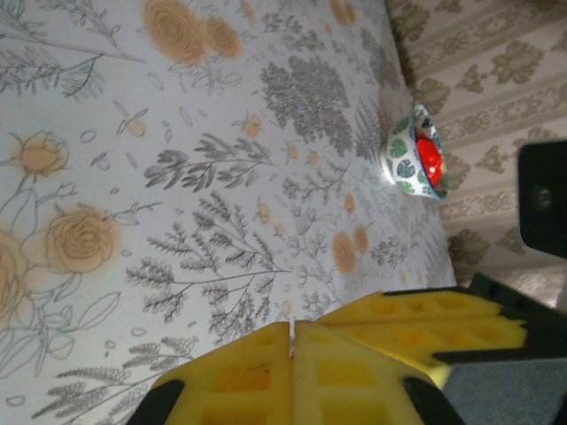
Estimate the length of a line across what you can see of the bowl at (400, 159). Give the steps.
True span: about 9.2 cm
Edges: (403, 118), (419, 195)
Span in pixels = sqrt((419 - 403)^2 + (195 - 118)^2) = 79 px
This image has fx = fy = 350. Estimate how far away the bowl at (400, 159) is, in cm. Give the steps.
Distance from the camera = focal length * true span / span in pixels = 350 * 9.2 / 79 = 40.8 cm
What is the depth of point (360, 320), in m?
0.114
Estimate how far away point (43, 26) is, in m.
0.153
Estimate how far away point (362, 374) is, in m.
0.069
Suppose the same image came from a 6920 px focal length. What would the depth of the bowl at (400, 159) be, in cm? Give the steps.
Distance from the camera = focal length * true span / span in pixels = 6920 * 9.2 / 79 = 805.9 cm
